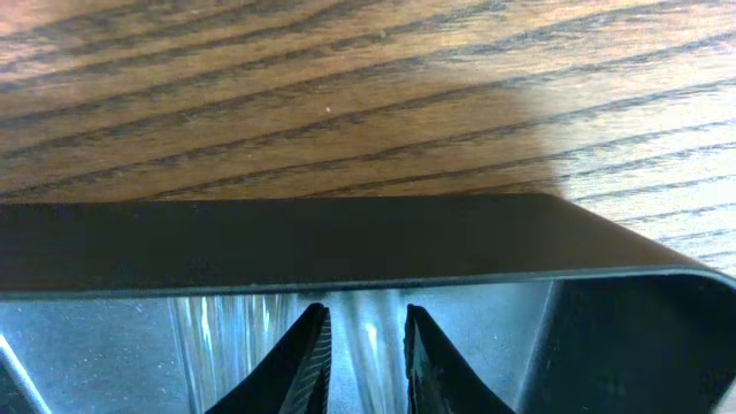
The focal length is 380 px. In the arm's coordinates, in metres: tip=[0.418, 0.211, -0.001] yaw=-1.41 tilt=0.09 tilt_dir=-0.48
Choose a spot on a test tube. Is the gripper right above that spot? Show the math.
Test tube: pixel (370, 350)
Where the gripper would land: (365, 306)
Gap right in the picture ≈ 0.001 m
Gap up in the picture ≈ -0.016 m
Picture right, in the arm's axes = (cos(yaw), sin(yaw)) = (cos(-1.41), sin(-1.41)) = (0.160, -0.987)
Picture up, in the arm's axes = (-sin(yaw), cos(yaw)) = (0.987, 0.160)
Move = gap right * picture right + gap up * picture up = 0.001 * (0.160, -0.987) + (-0.016) * (0.987, 0.160) = (-0.016, -0.004) m
Goal = tip + move = (0.418, 0.211) + (-0.016, -0.004) = (0.402, 0.207) m
Distance to move = sqrt((-0.016)^2 + (-0.004)^2) = 0.016 m
Lined up (within 0.02 m)? 0.016 < 0.02, so yes
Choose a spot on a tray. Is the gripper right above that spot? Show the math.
Tray: pixel (346, 246)
Where the gripper would land: (365, 306)
Gap right in the picture ≈ -0.005 m
Gap up in the picture ≈ 0.035 m
Picture right, in the arm's axes = (cos(yaw), sin(yaw)) = (cos(-1.41), sin(-1.41)) = (0.160, -0.987)
Picture up, in the arm's axes = (-sin(yaw), cos(yaw)) = (0.987, 0.160)
Move = gap right * picture right + gap up * picture up = -0.005 * (0.160, -0.987) + 0.035 * (0.987, 0.160) = (0.034, 0.011) m
Goal = tip + move = (0.418, 0.211) + (0.034, 0.011) = (0.452, 0.222) m
Distance to move = sqrt(0.034^2 + 0.011^2) = 0.036 m
Lined up (within 0.02 m)? 0.036 >= 0.02, so no
